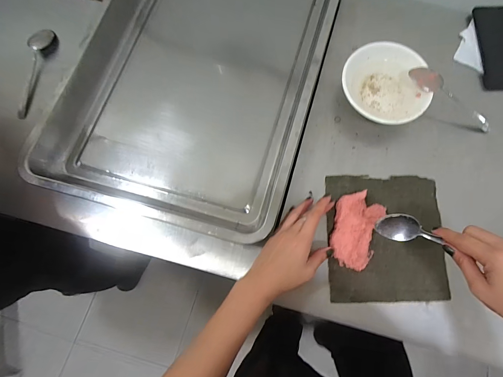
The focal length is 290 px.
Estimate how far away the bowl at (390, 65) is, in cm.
48.7
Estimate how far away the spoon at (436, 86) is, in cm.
48.5
